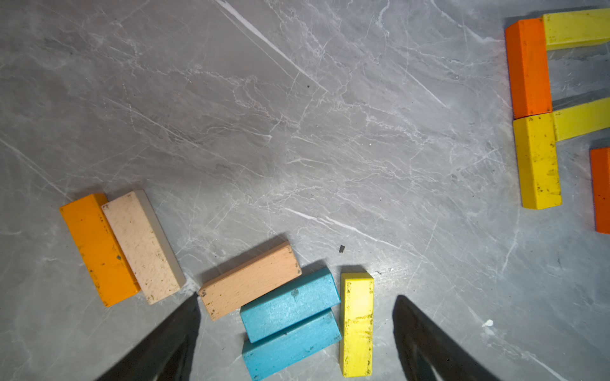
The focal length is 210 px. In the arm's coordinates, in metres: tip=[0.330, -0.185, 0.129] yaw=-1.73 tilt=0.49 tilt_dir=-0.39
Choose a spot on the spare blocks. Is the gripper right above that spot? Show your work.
Spare blocks: pixel (290, 307)
Spot straight below the gripper: (285, 247)
Gap right in the picture: about 0.004 m
Gap up in the picture: about -0.051 m
Picture right, in the arm's axes = (cos(yaw), sin(yaw)) = (cos(-1.73), sin(-1.73)) = (-0.159, -0.987)
Picture up, in the arm's axes = (-sin(yaw), cos(yaw)) = (0.987, -0.159)
Move = gap right * picture right + gap up * picture up = 0.004 * (-0.159, -0.987) + (-0.051) * (0.987, -0.159) = (-0.051, 0.004) m
Target = tip + move = (0.330, -0.185) + (-0.051, 0.004) = (0.279, -0.181) m
Distance to move = sqrt((-0.051)^2 + 0.004^2) = 0.051 m
Lined up (within 0.02 m)? 0.051 >= 0.02, so no
